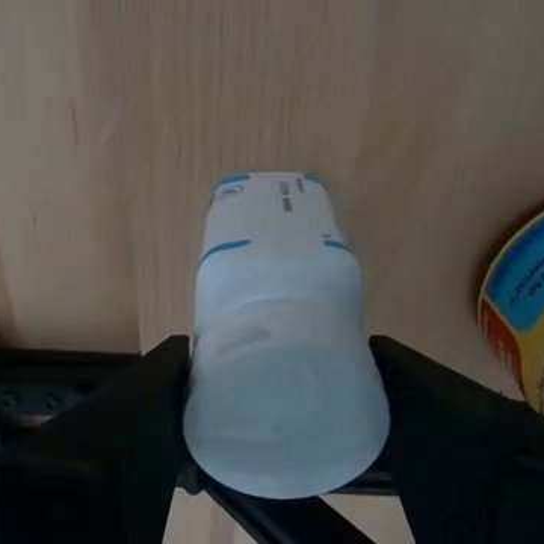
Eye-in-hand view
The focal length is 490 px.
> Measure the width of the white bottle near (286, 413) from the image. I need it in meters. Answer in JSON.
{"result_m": 0.033}
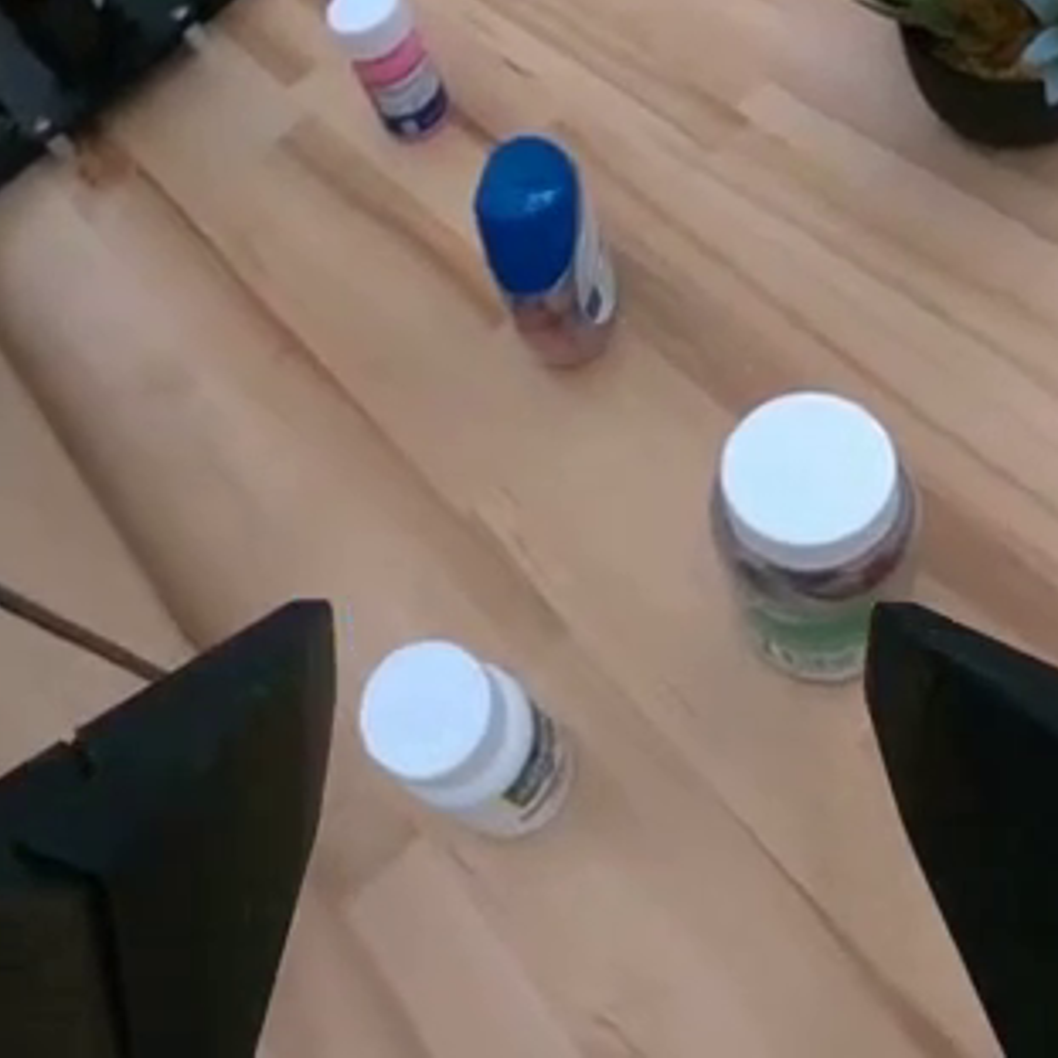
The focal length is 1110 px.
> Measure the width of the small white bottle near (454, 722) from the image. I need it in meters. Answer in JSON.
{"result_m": 0.047}
